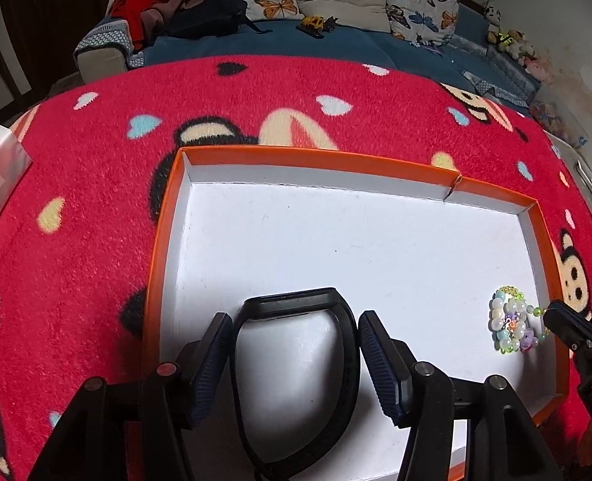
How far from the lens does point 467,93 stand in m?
0.293

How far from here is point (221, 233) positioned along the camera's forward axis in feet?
0.486

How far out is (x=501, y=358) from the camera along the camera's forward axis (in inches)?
5.56

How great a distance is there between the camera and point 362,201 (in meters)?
0.171

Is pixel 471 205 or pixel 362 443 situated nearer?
pixel 362 443

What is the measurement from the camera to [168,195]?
12.2cm

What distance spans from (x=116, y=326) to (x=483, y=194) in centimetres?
27.5

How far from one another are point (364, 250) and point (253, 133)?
0.388 feet

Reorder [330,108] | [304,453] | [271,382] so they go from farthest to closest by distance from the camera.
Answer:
[330,108], [271,382], [304,453]

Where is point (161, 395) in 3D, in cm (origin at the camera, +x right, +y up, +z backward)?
(-3.9, -4.4, -6.0)

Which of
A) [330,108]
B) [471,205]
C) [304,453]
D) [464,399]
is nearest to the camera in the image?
[464,399]

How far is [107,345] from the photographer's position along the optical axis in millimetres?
116

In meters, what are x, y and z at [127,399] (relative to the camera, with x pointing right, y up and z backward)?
(-0.053, -0.050, -0.060)

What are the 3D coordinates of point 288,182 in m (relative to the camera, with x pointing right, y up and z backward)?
(-0.005, 0.036, -0.165)

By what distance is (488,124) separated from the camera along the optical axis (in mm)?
263

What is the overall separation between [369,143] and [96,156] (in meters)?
0.226

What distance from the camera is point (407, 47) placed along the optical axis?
1084mm

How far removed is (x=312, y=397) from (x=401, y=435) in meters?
0.063

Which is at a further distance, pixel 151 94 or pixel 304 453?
pixel 151 94

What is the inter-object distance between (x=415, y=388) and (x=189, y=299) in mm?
115

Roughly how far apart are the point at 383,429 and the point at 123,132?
0.285 m

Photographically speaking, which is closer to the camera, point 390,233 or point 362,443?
point 362,443

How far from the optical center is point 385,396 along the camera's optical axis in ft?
0.243
